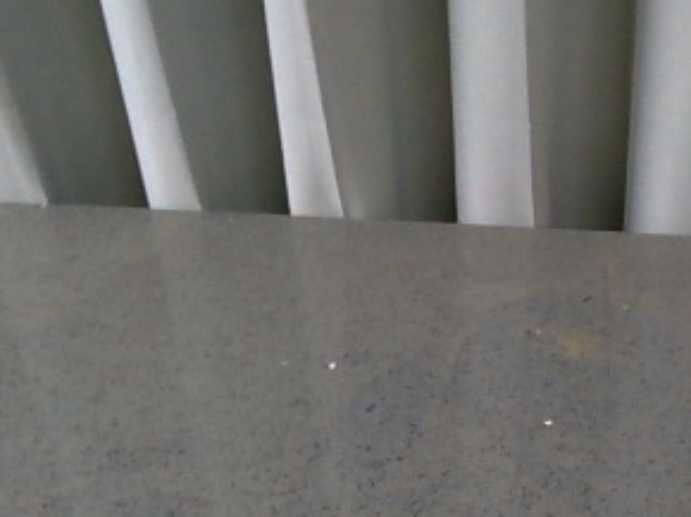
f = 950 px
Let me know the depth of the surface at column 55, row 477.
It's roughly 50.6 cm from the lens.
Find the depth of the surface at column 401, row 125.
72.3 cm from the camera.
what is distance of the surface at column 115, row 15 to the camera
Close to 70.9 cm.
